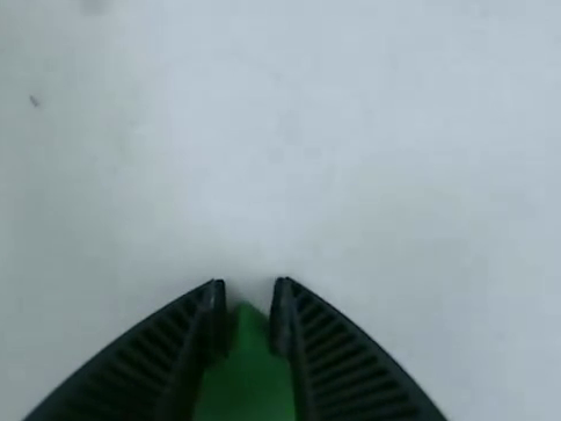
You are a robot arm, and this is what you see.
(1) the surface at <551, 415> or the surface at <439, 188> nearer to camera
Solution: the surface at <439, 188>
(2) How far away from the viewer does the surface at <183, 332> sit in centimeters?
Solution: 11.0 centimetres
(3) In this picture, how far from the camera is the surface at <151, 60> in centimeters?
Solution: 11.5 centimetres
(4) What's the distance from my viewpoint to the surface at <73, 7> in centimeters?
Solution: 10.9 centimetres
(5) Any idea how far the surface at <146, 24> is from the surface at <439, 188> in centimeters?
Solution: 7.8 centimetres
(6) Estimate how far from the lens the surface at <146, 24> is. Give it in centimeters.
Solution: 11.1 centimetres
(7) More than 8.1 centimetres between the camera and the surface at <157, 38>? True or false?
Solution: true
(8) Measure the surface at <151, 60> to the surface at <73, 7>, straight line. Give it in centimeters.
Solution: 1.9 centimetres
